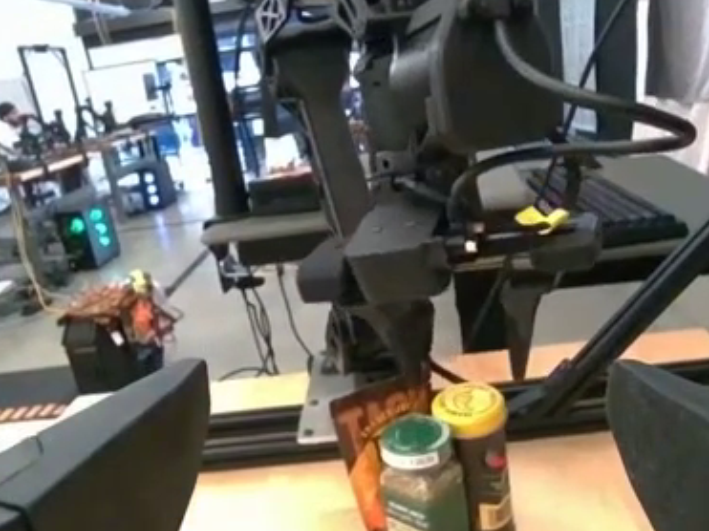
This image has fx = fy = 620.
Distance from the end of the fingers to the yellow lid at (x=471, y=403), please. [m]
0.315 meters
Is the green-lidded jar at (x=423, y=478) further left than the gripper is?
no
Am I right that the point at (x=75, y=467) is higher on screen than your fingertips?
no
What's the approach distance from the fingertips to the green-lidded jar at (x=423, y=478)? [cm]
22.0 centimeters
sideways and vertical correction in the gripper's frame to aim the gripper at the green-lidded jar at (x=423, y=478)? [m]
0.031 meters right / 0.184 meters down
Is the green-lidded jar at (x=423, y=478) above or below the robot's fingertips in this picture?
below
